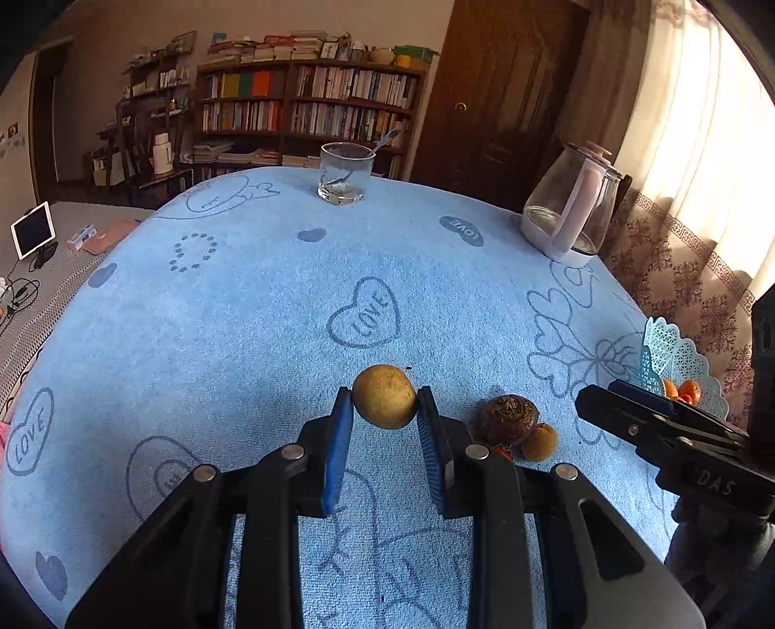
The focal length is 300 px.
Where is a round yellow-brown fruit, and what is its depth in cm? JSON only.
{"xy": [383, 392], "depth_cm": 11.0}
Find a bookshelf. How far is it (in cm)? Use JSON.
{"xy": [310, 103], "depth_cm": 148.8}
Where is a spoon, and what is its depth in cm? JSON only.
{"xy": [391, 134], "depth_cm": 32.1}
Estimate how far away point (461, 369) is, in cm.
22.5
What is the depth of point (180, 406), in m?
0.151
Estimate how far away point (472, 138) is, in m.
1.628
